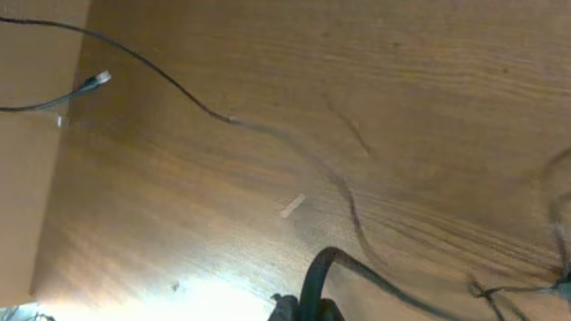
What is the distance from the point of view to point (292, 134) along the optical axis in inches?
22.52

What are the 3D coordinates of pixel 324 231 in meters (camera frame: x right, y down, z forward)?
(0.048, 0.086, 0.526)

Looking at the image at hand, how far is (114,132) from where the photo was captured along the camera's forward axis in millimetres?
825

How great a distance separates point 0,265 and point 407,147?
0.866m

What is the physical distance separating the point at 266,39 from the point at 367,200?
10.85 inches

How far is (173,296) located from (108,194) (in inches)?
10.01

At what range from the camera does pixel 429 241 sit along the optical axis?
0.447m

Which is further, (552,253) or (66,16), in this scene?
(66,16)

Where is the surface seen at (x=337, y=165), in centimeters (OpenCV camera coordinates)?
(6.4, 0.6, 52.5)

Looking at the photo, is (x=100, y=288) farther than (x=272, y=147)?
Yes

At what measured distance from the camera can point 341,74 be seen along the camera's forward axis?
534 millimetres

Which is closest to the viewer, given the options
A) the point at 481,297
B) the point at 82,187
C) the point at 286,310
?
the point at 286,310

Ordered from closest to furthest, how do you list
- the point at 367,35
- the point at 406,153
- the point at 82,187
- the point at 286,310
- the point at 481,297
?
the point at 286,310 < the point at 481,297 < the point at 406,153 < the point at 367,35 < the point at 82,187

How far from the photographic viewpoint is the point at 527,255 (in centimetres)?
39.0

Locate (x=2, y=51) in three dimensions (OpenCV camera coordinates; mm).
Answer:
(-524, -202, 833)

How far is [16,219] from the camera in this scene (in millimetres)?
918

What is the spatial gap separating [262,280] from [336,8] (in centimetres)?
36.4

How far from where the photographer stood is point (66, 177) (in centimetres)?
91.7

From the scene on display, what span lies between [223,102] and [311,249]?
260 millimetres

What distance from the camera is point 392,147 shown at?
48.4cm

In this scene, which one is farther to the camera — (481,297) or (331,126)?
(331,126)

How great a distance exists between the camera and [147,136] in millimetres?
763

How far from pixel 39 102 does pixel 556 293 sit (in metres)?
0.935
